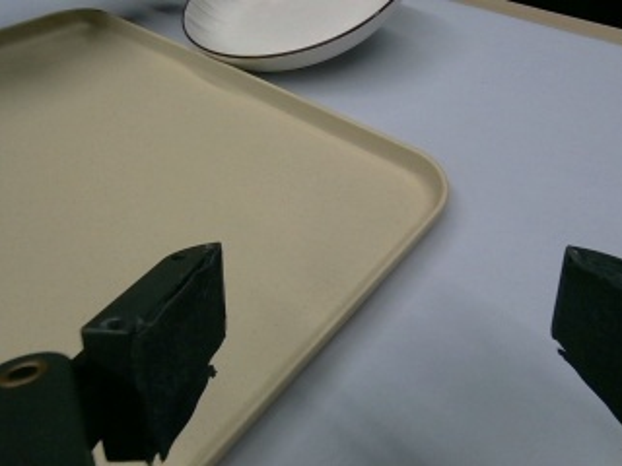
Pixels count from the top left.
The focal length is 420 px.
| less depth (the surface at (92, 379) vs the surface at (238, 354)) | The surface at (92, 379) |
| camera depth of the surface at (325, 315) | 17.6 cm |
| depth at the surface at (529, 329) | 16.9 cm |
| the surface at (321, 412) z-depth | 15.4 cm |
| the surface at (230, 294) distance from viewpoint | 18.8 cm |
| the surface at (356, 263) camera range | 19.3 cm |
